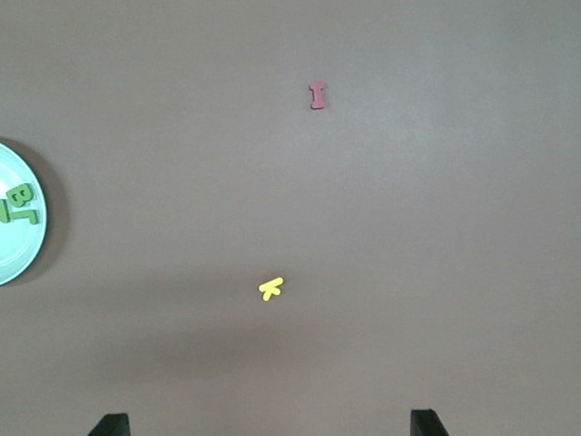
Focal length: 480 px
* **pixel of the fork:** No fork in this image
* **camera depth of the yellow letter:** 22.8 inches
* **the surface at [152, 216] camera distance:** 22.6 inches
